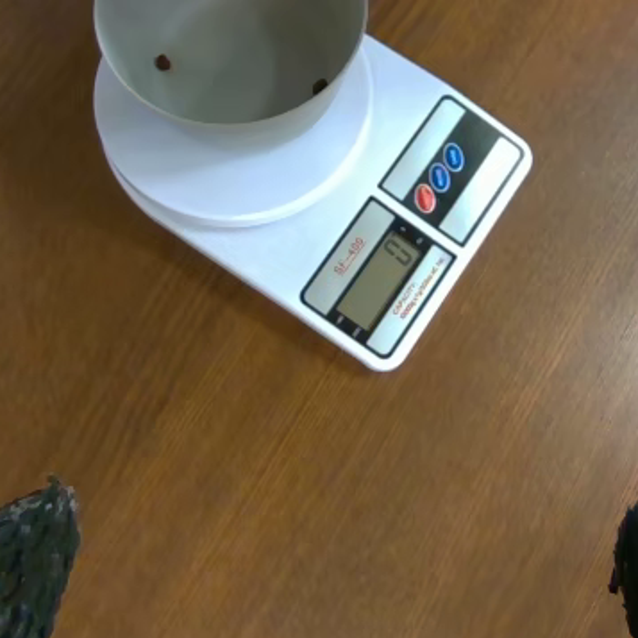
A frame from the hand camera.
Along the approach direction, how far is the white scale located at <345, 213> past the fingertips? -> 8.9 in.
